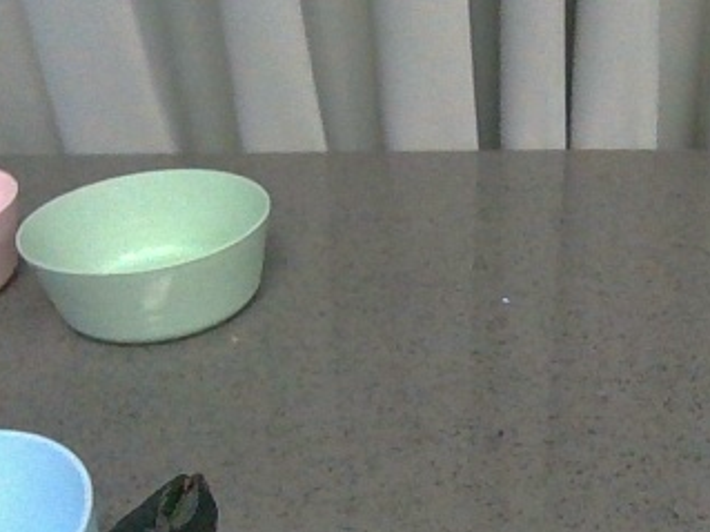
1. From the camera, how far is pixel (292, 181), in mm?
597 mm
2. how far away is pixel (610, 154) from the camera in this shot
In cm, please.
60.3 cm
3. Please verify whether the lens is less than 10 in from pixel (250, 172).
no
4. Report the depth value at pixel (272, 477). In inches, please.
13.2 in
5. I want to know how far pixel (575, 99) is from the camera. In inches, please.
24.2 in
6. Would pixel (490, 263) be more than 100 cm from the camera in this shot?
no
